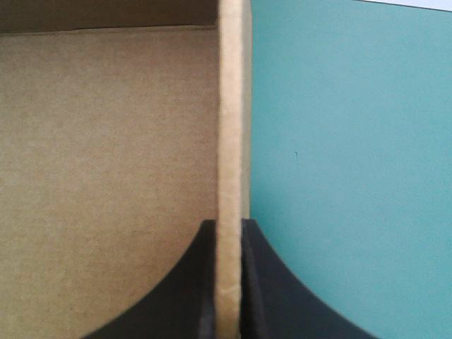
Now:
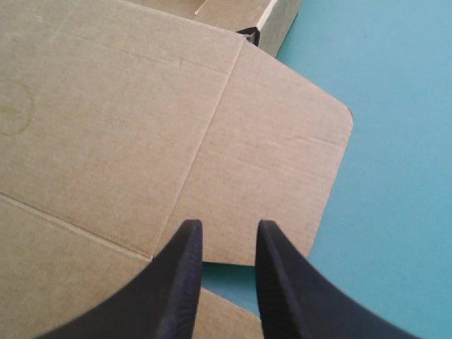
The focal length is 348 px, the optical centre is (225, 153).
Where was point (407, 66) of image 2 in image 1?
[346, 197]
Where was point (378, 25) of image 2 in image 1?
[316, 137]
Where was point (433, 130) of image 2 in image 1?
[369, 286]
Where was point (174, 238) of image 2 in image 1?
on the gripper
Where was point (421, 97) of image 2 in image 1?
[359, 241]
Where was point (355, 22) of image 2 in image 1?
[291, 137]
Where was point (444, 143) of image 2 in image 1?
[379, 304]
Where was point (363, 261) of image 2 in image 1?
out of view
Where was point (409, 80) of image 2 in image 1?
[346, 217]
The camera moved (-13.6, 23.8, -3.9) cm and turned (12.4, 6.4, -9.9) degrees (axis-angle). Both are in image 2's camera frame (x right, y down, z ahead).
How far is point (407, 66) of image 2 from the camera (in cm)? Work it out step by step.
Same point in image 1: (346, 197)
Lens distortion: small
Corrected for the turn = (346, 197) rotated by (-12.4, -6.4, 9.9) degrees = (294, 292)
Shift in y = 292 - 66 = 226 px
Pixels from centre = 292 - 153 = 139 px
Depth = (focal length * move down - pixels from centre * move ahead) / shift = (348 * 23.8 - 139 * (-3.9)) / 226 = (8282.4 - (-542.1)) / 226 = 8824.5 / 226 = 39.0 cm
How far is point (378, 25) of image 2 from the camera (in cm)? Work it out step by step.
Same point in image 1: (316, 137)
Lens distortion: small
Corrected for the turn = (316, 137) rotated by (-12.4, -6.4, 9.9) degrees = (272, 225)
Shift in y = 225 - 25 = 200 px
Pixels from centre = 225 - 153 = 72 px
Depth = (focal length * move down - pixels from centre * move ahead) / shift = (348 * 23.8 - 72 * (-3.9)) / 200 = (8282.4 - (-280.8)) / 200 = 8563.2 / 200 = 42.8 cm
